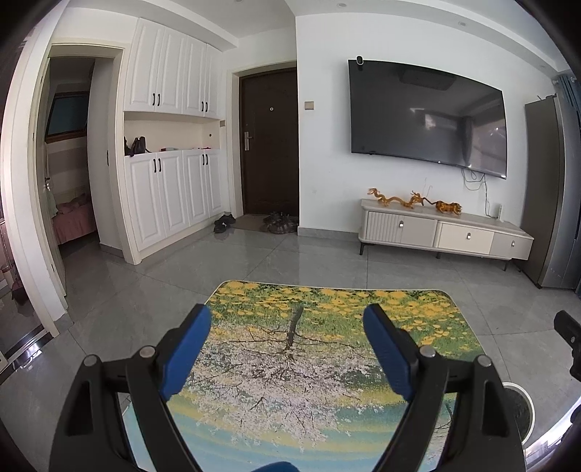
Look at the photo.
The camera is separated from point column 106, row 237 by 1.8 meters.
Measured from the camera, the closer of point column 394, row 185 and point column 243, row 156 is point column 394, row 185.
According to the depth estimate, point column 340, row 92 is 1.6 meters from the camera.
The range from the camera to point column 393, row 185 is 1.7 meters.
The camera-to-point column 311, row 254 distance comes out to 1.8 meters.
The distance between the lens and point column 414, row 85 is 1.3 meters.
